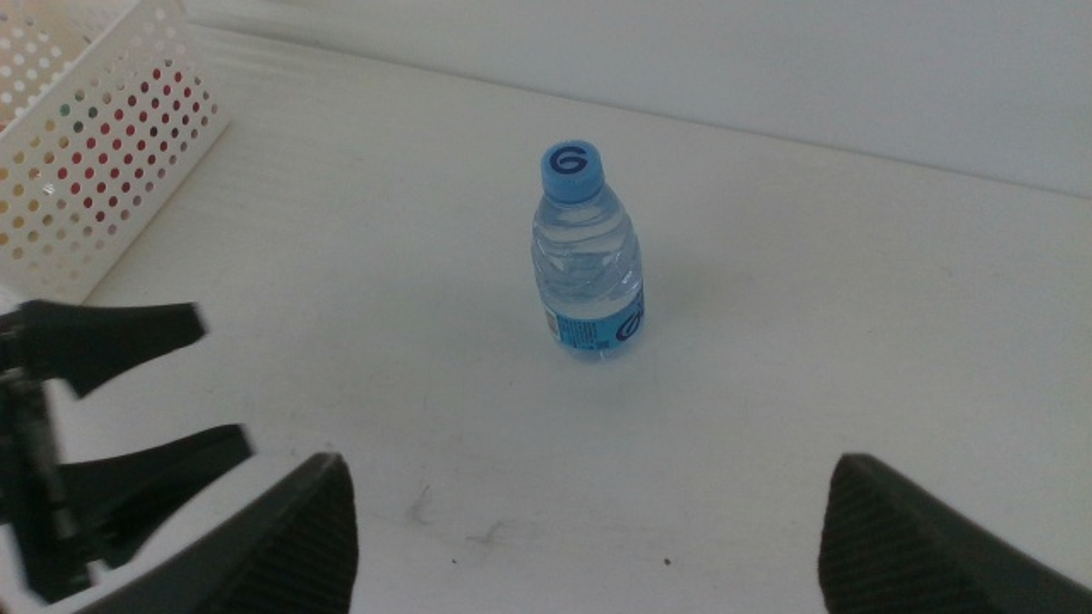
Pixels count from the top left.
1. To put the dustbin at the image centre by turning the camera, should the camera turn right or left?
left
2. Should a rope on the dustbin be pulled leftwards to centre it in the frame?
no
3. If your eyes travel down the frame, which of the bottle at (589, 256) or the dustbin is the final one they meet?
the bottle
